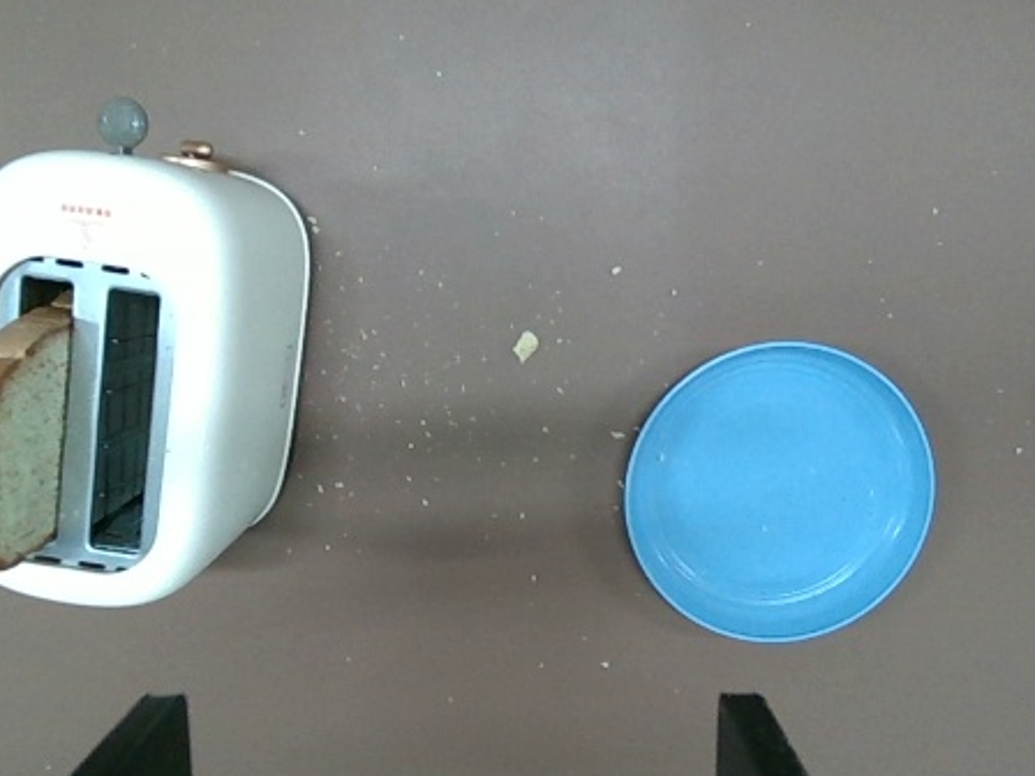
Looking at the picture, what's the actual width of the blue plate? Measure in millimeters. approximately 196 millimeters
What's the distance from my viewpoint to the blue plate? Measure in millimeters. approximately 586 millimeters
Report the depth value at the toaster. Measure in millimeters. approximately 414 millimeters
